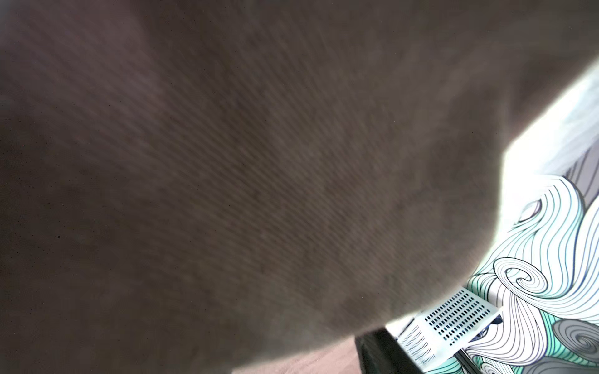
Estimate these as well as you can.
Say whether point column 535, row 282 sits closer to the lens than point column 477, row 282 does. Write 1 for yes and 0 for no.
1

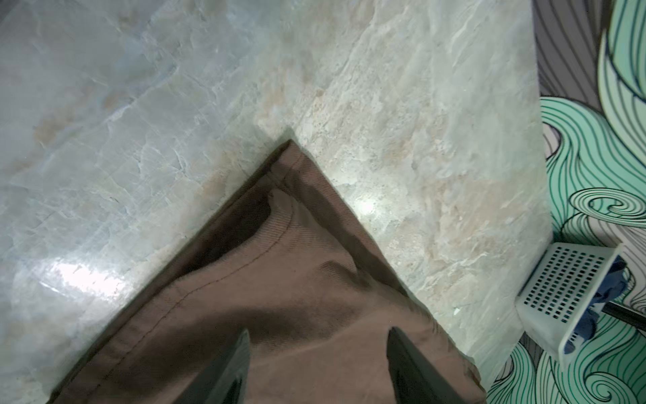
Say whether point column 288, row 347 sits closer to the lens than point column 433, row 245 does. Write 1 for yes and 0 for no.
1

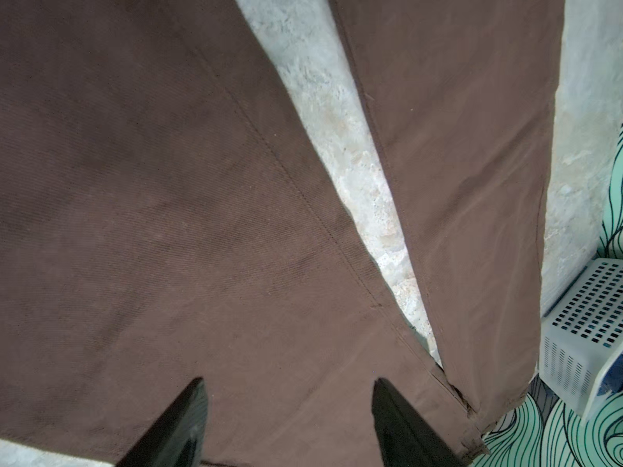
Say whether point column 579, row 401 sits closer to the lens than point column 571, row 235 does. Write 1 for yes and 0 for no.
0

